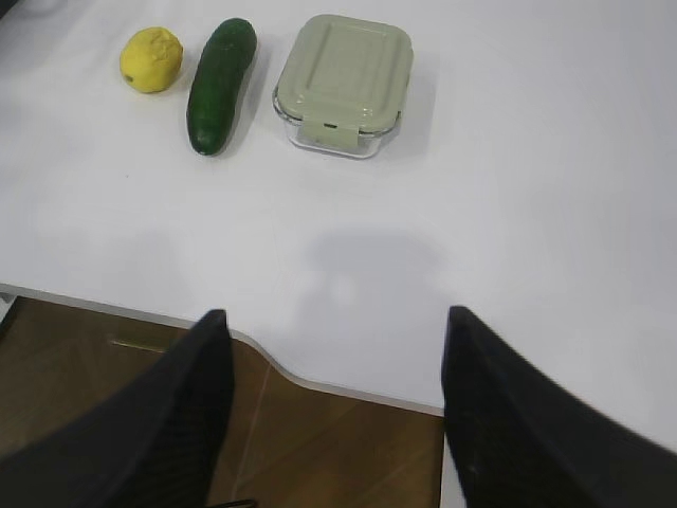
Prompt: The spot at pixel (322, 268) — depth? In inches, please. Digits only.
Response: 15.8

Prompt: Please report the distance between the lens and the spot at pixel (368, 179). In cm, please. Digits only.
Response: 45.5

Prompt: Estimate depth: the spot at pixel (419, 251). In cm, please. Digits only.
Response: 41.7

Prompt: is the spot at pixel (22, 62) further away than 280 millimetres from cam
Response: yes

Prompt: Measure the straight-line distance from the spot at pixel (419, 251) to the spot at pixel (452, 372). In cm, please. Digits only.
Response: 31.2

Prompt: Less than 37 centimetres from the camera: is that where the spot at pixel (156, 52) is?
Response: no

